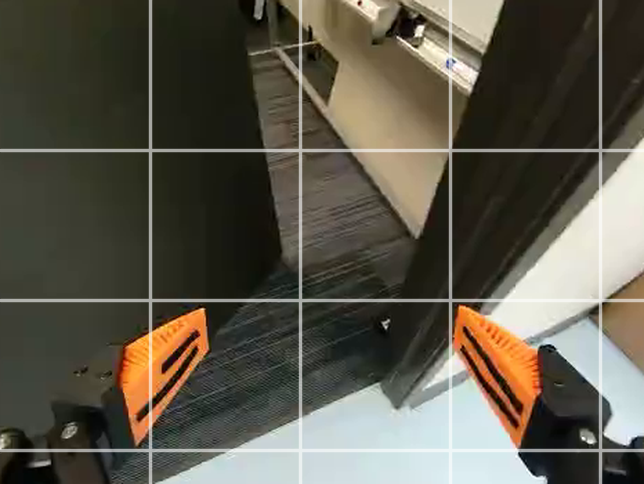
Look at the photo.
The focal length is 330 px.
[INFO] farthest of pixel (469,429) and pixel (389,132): pixel (389,132)
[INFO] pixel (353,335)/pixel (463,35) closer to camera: pixel (463,35)
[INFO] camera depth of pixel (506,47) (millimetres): 265
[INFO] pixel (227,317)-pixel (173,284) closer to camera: pixel (173,284)
